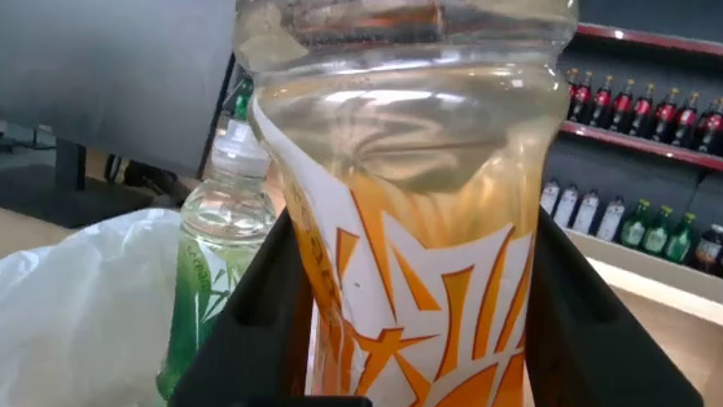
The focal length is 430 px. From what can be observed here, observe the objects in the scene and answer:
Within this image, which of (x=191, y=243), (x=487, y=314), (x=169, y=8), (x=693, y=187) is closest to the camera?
(x=487, y=314)

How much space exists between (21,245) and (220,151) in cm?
40.7

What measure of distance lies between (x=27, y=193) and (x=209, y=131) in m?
0.30

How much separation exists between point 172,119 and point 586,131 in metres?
1.79

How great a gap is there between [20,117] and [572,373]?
32.61 inches

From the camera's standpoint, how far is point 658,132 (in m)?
1.79

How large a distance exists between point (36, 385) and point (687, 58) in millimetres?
2574

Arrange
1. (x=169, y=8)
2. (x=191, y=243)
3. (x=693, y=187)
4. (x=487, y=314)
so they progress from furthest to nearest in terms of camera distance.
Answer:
(x=693, y=187) → (x=169, y=8) → (x=191, y=243) → (x=487, y=314)

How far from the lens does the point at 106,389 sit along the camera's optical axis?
1.056 feet

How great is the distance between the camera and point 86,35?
0.65 meters

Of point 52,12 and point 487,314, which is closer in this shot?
point 487,314

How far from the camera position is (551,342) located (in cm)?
8.1

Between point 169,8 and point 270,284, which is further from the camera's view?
point 169,8

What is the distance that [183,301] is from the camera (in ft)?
1.00

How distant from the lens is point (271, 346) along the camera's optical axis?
0.07m

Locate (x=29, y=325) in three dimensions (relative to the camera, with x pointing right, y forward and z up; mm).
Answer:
(-208, 269, -77)

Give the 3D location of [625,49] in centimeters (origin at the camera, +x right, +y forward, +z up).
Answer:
(136.1, 212.6, 79.3)

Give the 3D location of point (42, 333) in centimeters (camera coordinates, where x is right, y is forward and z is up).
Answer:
(-20.6, 27.7, -8.4)

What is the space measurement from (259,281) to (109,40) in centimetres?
70.9

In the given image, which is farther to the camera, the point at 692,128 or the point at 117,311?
the point at 692,128

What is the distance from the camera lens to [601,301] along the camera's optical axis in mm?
80

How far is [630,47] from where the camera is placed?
2.06 m

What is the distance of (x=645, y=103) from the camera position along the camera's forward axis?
1923 mm
